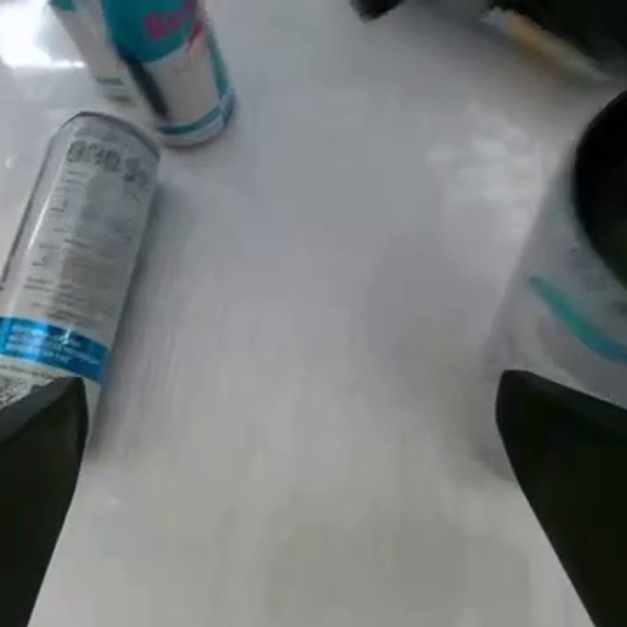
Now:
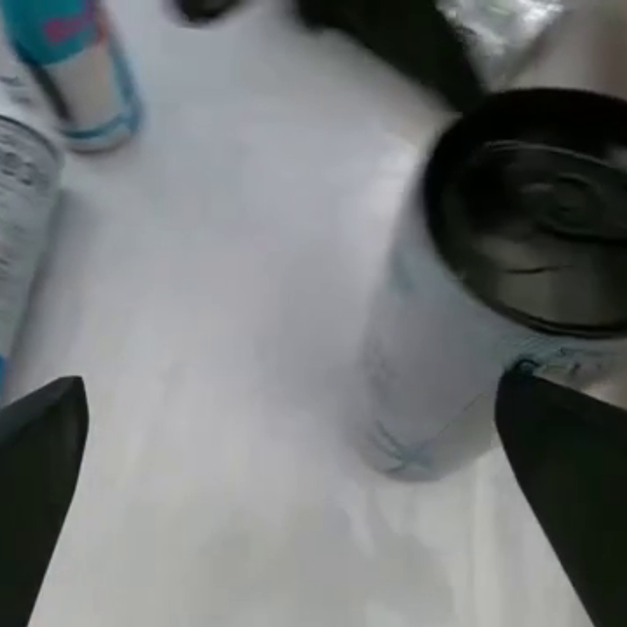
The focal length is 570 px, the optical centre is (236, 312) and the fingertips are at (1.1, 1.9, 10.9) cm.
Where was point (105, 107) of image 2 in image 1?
[202, 101]
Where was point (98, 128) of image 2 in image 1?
[195, 122]
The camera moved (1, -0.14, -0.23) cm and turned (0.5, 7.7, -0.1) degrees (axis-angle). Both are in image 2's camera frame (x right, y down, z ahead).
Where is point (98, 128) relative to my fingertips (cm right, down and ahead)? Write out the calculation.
Same point in image 1: (195, 122)
Lens distortion: small
Corrected for the turn = (195, 122) rotated by (-0.5, -7.7, 0.1) degrees = (117, 124)
Disparity in x = 117 - 98 = 19 px
Pixels from centre = 117 - 236 = -119 px
Depth = (focal length * move right - pixels from centre * move ahead) / disparity = (570 * 1 - (-119) * (-0.23)) / 19 = (570 - 27.37) / 19 = 542.63 / 19 = 28.6 cm
Right of the camera = (x - centre x) * depth / focal length = (98 - 236) * 28.6 / 570 = -6.9 cm
Down from the camera = (y - centre y) * depth / focal length = (128 - 312) * 28.6 / 570 = -9.2 cm
Offset = (right, down, depth) - fingertips = (-6.9, -9.2, 28.6) - (1.1, 1.9, 10.9) = (-8.0, -11.1, 17.7) cm
Between the fingers? no
